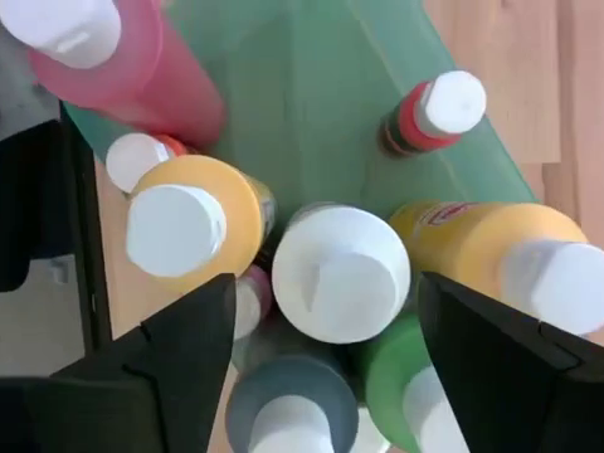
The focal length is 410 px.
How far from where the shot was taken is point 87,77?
0.441 ft

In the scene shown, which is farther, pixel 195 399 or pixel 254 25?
pixel 254 25

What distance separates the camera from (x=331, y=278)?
0.397ft

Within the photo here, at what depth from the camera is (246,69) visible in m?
0.274

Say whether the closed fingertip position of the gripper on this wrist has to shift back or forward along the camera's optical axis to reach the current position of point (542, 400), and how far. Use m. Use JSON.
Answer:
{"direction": "back", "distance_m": 0.047}

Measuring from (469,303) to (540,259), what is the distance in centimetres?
5.3

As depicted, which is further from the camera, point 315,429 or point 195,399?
point 315,429

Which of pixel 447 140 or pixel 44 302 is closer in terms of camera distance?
pixel 447 140

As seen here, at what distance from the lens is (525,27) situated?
0.272 meters

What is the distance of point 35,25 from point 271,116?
17.3 centimetres

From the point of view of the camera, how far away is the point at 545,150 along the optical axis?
27.8 centimetres

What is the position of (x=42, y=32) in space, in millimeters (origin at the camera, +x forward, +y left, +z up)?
(112, 73, 55)

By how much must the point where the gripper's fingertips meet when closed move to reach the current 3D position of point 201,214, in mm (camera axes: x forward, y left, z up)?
(9, 38, 21)

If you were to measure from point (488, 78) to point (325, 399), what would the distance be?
0.237m

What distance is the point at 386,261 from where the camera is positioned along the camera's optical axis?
122 mm

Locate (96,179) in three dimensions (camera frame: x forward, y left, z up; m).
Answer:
(0.285, 0.144, 0.033)

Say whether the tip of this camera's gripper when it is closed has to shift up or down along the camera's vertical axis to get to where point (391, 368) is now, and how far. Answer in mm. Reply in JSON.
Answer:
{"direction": "down", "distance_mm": 33}

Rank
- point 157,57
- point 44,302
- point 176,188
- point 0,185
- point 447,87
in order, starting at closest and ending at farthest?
point 176,188 → point 157,57 → point 447,87 → point 0,185 → point 44,302

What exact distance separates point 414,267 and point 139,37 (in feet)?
0.461

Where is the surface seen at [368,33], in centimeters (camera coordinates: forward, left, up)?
(27.2, -4.4, 12.9)

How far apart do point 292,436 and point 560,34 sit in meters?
0.299

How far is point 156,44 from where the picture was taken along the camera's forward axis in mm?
141

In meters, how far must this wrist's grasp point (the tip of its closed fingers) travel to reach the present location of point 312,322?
0.021

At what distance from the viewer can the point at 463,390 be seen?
85mm

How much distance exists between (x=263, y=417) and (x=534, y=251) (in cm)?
10.2

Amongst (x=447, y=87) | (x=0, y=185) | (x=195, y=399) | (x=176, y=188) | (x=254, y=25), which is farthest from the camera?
(x=0, y=185)

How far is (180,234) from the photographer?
11.8cm
